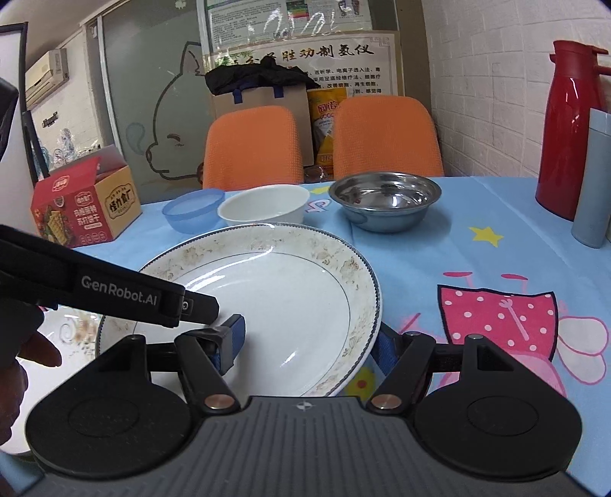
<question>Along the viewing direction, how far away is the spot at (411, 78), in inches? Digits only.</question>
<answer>44.5</answer>
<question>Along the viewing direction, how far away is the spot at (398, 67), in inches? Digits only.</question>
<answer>43.7</answer>
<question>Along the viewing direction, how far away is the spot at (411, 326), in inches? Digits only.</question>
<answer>8.2</answer>
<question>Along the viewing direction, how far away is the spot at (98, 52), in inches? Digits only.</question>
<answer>43.8</answer>
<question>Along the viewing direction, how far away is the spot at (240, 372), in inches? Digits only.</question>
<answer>5.4</answer>
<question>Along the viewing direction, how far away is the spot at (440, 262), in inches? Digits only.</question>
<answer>10.7</answer>
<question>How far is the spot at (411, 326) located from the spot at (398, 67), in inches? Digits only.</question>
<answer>52.9</answer>
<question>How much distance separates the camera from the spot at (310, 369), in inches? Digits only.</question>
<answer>5.2</answer>
